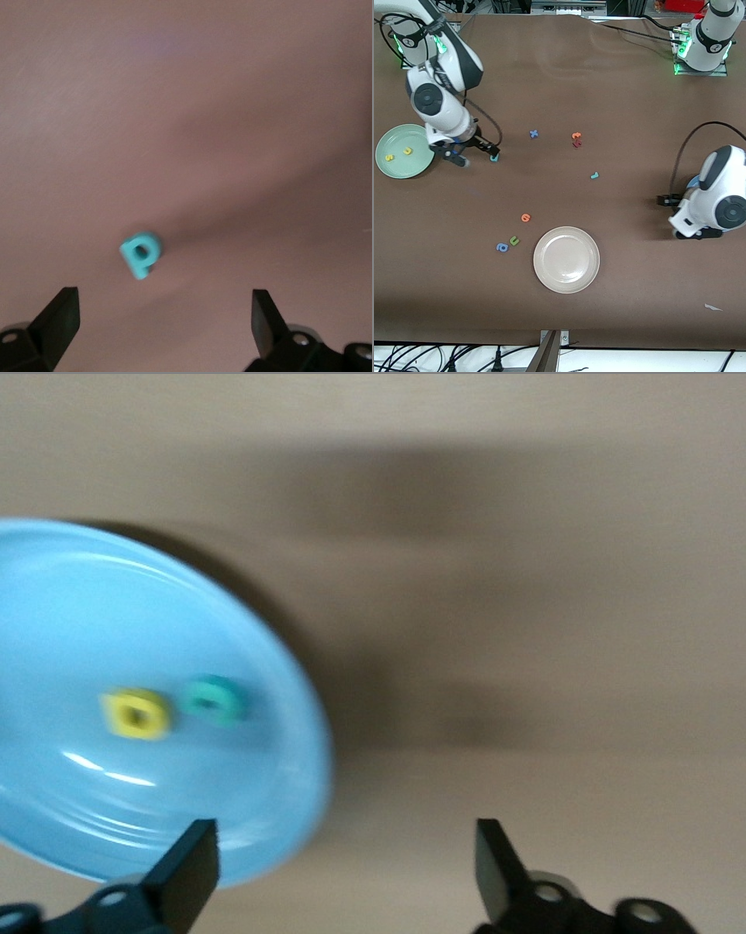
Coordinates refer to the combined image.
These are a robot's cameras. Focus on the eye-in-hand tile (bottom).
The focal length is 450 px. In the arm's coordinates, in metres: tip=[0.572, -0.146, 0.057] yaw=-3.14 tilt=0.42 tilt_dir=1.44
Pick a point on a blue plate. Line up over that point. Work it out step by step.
Blue plate: at (70, 842)
Going straight down, the gripper lands at: (361, 725)
Gap right in the image ≈ -0.159 m
Gap up in the image ≈ -0.068 m
Image right, in the arm's axes = (cos(yaw), sin(yaw)) = (cos(-3.14), sin(-3.14)) = (-1.000, -0.002)
Image up, in the arm's axes = (-sin(yaw), cos(yaw)) = (0.002, -1.000)
Move = gap right × image right + gap up × image up = -0.159 × (-1.000, -0.002) + (-0.068) × (0.002, -1.000) = (0.159, 0.068) m
New position = tip + move = (0.572, -0.146) + (0.159, 0.068) = (0.731, -0.078) m
Length of the move = √(0.159² + 0.068²) = 0.173 m
Lined up before moving (within 0.02 m)? 0.173 ≥ 0.02, so no
